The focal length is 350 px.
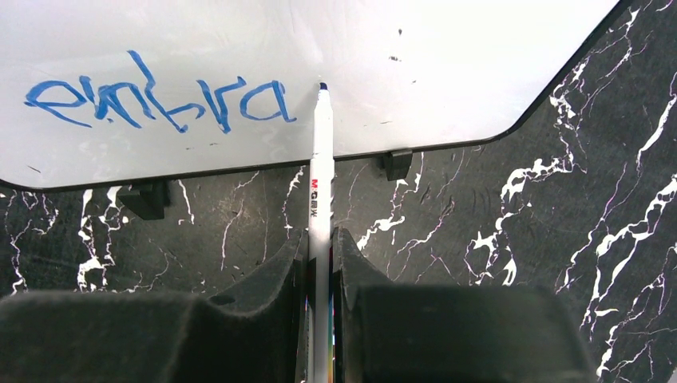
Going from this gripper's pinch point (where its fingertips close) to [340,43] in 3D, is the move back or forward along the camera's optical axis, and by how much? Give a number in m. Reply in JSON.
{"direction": "back", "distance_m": 0.020}

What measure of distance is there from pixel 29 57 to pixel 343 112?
0.120m

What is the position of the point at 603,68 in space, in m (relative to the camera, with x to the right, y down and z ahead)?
(0.199, -0.095, 0.257)

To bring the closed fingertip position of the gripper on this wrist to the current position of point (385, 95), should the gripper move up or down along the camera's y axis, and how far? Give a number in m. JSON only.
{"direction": "up", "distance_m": 0.064}

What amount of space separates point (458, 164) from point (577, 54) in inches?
4.36

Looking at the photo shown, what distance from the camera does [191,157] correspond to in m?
0.189

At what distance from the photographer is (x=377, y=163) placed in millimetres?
247

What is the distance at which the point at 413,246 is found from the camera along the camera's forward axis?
0.264 metres

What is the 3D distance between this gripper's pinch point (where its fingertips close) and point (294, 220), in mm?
100

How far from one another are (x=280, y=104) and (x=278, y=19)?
0.153 ft

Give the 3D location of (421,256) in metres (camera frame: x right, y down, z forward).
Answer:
(0.063, 0.047, 0.267)

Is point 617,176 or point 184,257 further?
point 617,176

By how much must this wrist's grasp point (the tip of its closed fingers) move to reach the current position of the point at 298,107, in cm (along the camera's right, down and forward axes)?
(-1.1, -5.9, 1.3)

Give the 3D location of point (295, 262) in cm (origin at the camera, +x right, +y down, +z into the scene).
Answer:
(-1.3, 2.0, 10.3)

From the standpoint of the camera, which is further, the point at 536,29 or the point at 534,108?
the point at 534,108

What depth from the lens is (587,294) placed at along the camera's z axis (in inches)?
11.75

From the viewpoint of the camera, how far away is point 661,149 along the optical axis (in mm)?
279

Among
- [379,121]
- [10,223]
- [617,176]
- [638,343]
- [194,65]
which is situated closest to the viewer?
[194,65]

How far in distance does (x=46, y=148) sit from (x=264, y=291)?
155mm

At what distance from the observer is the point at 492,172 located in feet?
0.858

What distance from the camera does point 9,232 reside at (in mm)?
220

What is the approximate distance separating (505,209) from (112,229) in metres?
0.284

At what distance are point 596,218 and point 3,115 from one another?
382 mm

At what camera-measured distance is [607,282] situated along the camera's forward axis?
29.9 cm

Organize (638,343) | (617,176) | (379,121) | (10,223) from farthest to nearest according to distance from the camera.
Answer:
(638,343)
(617,176)
(10,223)
(379,121)

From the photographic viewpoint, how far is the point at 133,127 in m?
0.158

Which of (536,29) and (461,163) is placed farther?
(461,163)
